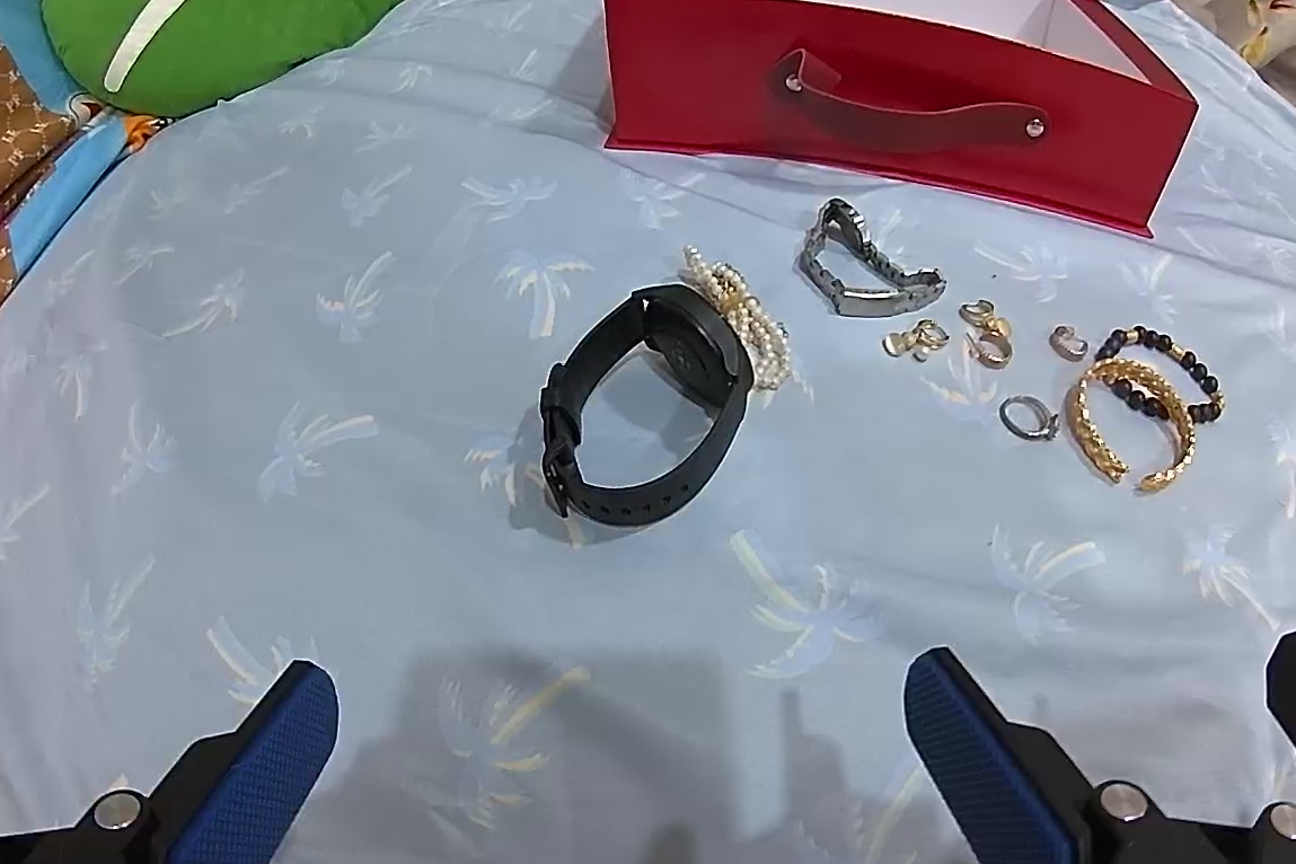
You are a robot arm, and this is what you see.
### how far away is the red box from the camera in this shot
(in mm) Roughly is fine.
278 millimeters

### What is the distance between the black watch near x=673, y=322 and the gold cuff near x=1144, y=378, measured point to point in mm? Roughly is fine.
203 millimeters

### What width must the gripper clear to close on the black watch in mm? Roughly is fine.
77 millimeters

### Tell me which of the black watch and the green cushion sits nearer to the lens.
the black watch

### How far does the camera sit from the gold cuff near x=1144, y=378 in mm? Roughly is fine.
229 millimeters

